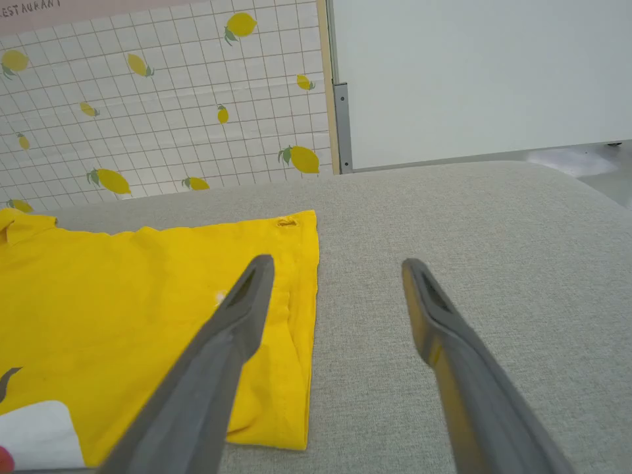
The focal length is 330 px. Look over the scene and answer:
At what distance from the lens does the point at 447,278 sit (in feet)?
0.877

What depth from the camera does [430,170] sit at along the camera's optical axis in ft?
1.532

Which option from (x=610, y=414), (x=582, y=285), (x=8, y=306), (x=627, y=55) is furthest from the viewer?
(x=627, y=55)

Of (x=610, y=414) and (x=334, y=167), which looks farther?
(x=334, y=167)

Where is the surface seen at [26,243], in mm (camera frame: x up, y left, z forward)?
(-7, 310, 350)

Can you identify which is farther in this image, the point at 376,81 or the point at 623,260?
the point at 376,81

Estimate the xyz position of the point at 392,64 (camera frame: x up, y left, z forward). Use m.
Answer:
(0.525, -0.236, 0.983)

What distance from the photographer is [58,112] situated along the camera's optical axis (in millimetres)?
875

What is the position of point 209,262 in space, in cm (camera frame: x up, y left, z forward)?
(-2.4, 10.0, 31.0)

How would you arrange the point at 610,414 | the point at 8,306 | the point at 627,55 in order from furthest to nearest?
the point at 627,55
the point at 8,306
the point at 610,414

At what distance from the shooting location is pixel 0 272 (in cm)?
32.6

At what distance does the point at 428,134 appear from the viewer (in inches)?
43.50

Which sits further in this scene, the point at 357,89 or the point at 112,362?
the point at 357,89

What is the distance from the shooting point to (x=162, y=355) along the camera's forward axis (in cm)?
22.8

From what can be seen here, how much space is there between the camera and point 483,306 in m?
0.241

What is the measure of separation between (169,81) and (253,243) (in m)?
0.723

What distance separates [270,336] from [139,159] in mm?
926

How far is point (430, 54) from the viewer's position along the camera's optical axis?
969mm

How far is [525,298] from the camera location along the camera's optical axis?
24.5cm

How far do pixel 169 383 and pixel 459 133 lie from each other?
1227mm

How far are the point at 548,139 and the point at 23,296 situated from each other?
142.4 cm

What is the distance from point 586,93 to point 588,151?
28.7 centimetres
